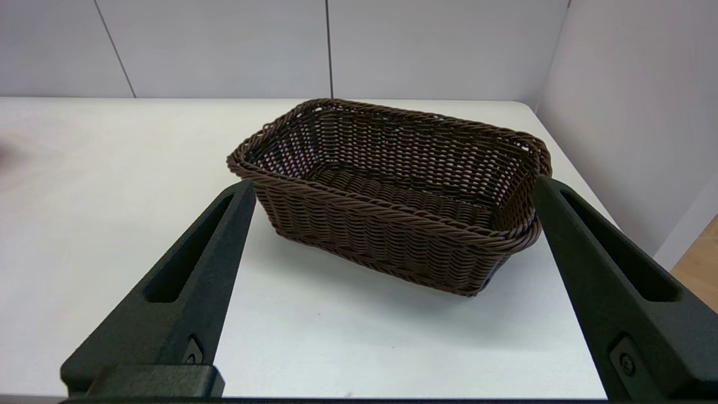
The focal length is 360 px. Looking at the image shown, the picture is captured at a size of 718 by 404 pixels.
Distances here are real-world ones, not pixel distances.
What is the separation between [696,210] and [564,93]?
28.1cm

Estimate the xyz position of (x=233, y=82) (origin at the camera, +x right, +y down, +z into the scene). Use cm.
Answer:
(-22.3, -21.4, 63.4)

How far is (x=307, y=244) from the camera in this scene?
0.35 m

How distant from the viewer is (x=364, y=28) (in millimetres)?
565

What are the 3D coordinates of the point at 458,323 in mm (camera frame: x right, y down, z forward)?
(79, 95, 289)

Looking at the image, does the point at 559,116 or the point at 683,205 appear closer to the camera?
the point at 683,205

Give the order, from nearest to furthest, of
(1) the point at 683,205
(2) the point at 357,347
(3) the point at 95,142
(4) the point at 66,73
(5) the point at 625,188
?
(2) the point at 357,347 < (1) the point at 683,205 < (5) the point at 625,188 < (3) the point at 95,142 < (4) the point at 66,73

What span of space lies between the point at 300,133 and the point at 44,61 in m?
0.55

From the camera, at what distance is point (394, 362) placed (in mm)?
264

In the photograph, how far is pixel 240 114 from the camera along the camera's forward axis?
23.40 inches

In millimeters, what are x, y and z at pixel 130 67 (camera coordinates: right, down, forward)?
(-397, -238, 623)

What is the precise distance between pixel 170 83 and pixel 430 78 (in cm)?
45.9

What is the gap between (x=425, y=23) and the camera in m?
0.55

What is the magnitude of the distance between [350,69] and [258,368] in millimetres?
494

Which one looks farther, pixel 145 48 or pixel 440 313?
pixel 145 48

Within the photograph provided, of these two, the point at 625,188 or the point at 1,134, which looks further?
the point at 1,134

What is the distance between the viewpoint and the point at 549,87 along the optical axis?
0.59m

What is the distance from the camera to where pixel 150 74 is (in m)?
0.63

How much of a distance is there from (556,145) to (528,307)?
313 millimetres

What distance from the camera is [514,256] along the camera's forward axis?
0.34 metres

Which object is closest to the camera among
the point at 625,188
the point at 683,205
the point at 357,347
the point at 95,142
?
the point at 357,347

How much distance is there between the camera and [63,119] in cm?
59.2

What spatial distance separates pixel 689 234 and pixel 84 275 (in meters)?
0.57
